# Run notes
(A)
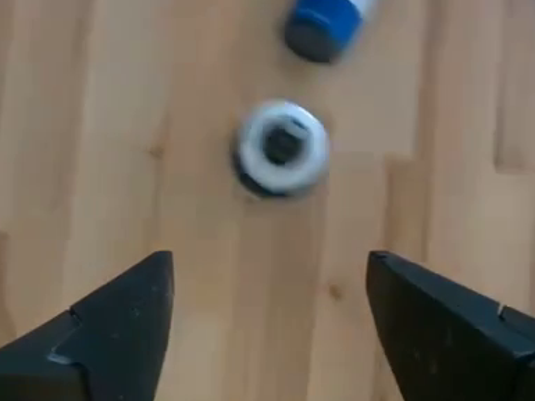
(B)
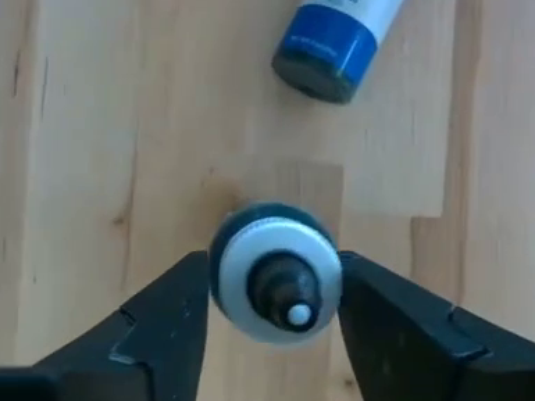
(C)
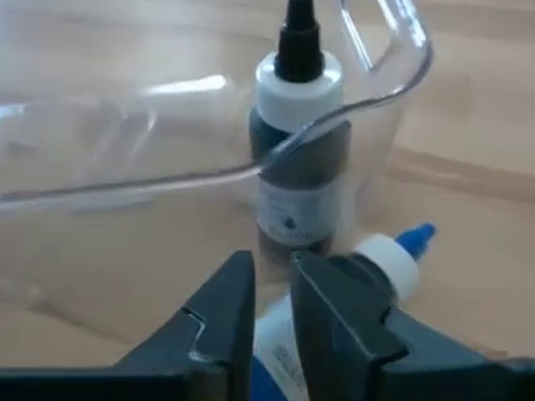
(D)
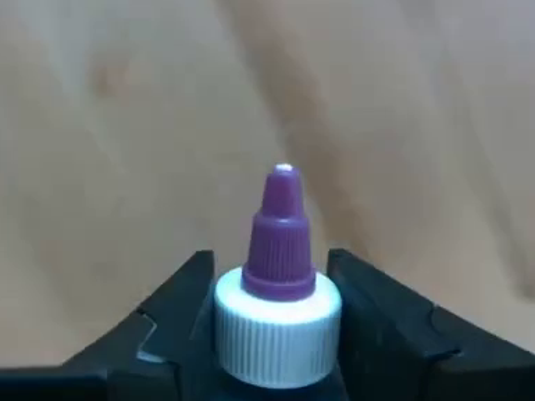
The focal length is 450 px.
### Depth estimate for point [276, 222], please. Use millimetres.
86

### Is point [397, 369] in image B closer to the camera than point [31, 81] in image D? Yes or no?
yes

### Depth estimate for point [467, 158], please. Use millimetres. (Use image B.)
197

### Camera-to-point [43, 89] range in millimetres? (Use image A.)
230

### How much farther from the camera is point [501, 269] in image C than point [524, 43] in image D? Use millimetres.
85

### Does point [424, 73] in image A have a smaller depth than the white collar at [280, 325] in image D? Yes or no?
no

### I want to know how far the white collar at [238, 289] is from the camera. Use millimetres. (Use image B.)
95

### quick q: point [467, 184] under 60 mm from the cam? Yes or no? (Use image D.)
no

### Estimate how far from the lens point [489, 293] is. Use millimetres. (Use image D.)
138

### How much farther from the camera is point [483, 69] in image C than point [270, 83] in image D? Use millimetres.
179

